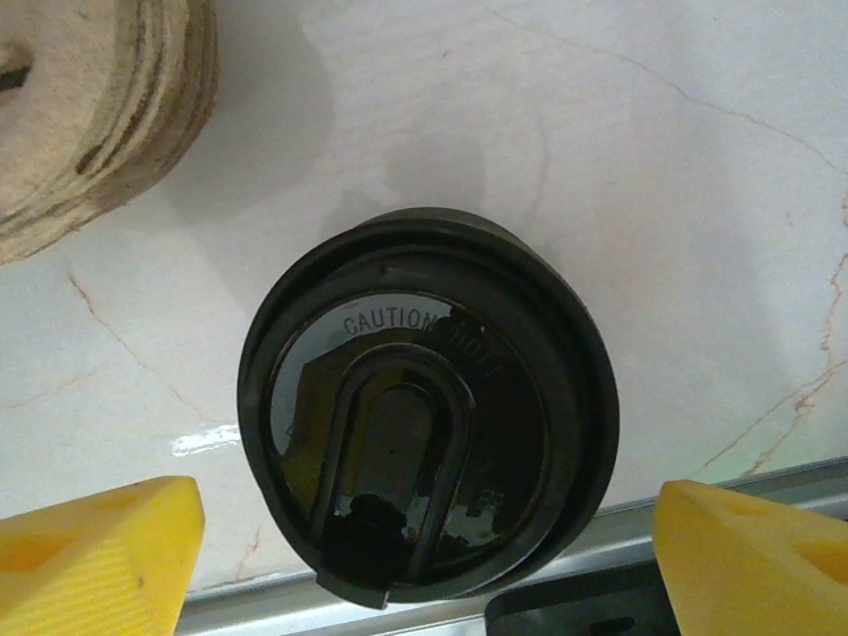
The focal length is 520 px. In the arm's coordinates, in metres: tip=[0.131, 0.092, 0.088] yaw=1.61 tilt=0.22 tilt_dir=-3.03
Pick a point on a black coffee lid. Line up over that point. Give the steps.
Black coffee lid: at (424, 418)
Going straight down, the gripper lands at: (429, 460)
Offset right in the picture ≈ -0.002 m
Offset up in the picture ≈ 0.009 m
Picture right, in the arm's axes = (cos(yaw), sin(yaw)) = (cos(1.61), sin(1.61)) = (-0.039, 0.999)
Picture up, in the arm's axes = (-sin(yaw), cos(yaw)) = (-0.999, -0.039)
Move = offset right · picture right + offset up · picture up = -0.002 · (-0.039, 0.999) + 0.009 · (-0.999, -0.039) = (-0.009, -0.002) m
New position = tip + move = (0.131, 0.092) + (-0.009, -0.002) = (0.122, 0.090) m
Length of the move = √((-0.009)² + (-0.002)²) = 0.009 m
Already lined up (within 0.02 m)? 0.009 < 0.02, so yes
